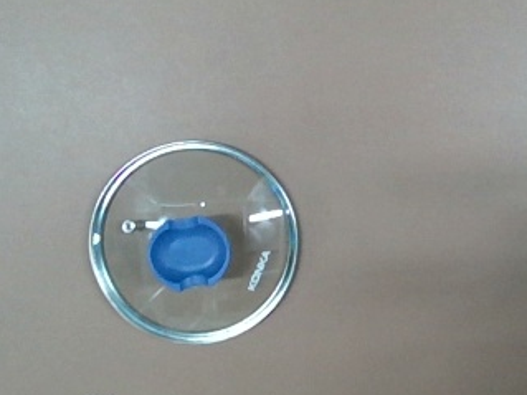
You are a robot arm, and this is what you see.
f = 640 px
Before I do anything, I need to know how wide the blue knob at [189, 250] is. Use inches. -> I'd put it at 2.6 inches.
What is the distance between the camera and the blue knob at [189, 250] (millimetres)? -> Roughly 502 millimetres.
